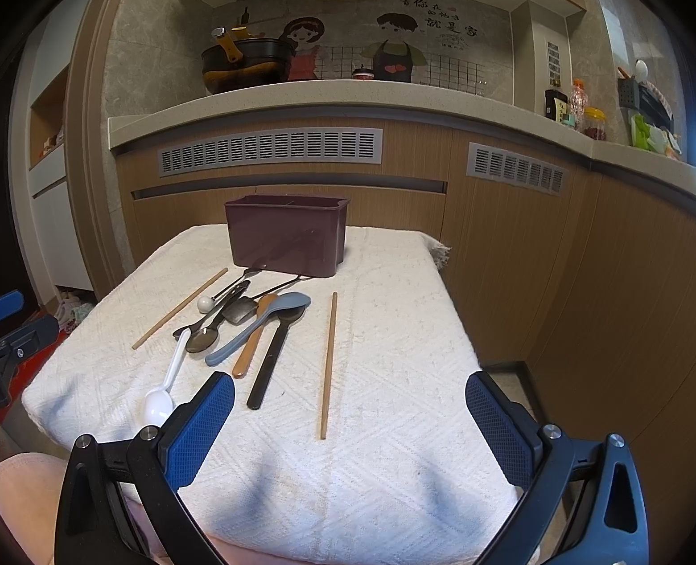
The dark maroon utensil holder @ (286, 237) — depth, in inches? 14.9 inches
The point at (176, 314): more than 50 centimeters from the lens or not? No
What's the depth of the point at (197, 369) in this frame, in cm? 23.5 centimeters
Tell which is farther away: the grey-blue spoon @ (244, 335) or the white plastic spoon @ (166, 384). The grey-blue spoon
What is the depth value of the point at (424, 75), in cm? 85.2 centimeters
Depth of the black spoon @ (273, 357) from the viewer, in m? 0.253 meters
